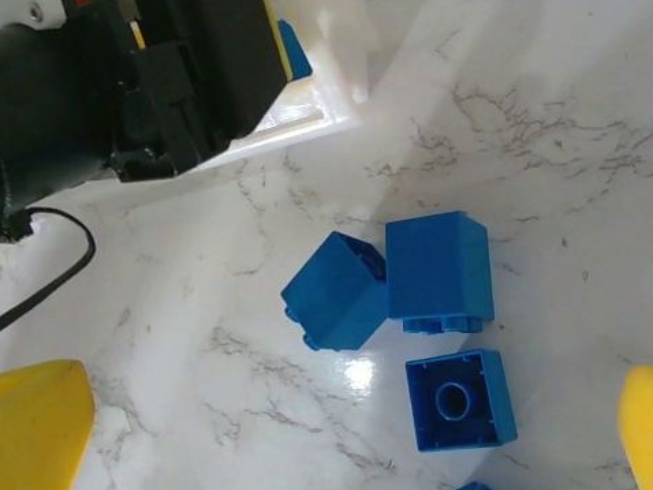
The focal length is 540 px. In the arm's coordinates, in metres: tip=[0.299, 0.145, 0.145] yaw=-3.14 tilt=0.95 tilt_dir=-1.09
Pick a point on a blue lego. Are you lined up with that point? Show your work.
Blue lego: pixel (459, 397)
Where the gripper would land if it went straight down: (551, 394)
Error right in the picture ≈ -0.029 m
Error up in the picture ≈ -0.001 m
Picture right, in the arm's axes = (cos(yaw), sin(yaw)) = (cos(-3.14), sin(-3.14)) = (-1.000, -0.002)
Picture up, in the arm's axes = (-sin(yaw), cos(yaw)) = (0.002, -1.000)
Move = error right * picture right + error up * picture up = -0.029 * (-1.000, -0.002) + (-0.001) * (0.002, -1.000) = (0.029, 0.001) m
New position = tip + move = (0.299, 0.145) + (0.029, 0.001) = (0.328, 0.146) m
Distance to move = sqrt(0.029^2 + 0.001^2) = 0.029 m
Lined up (within 0.02 m)? 0.029 >= 0.02, so no
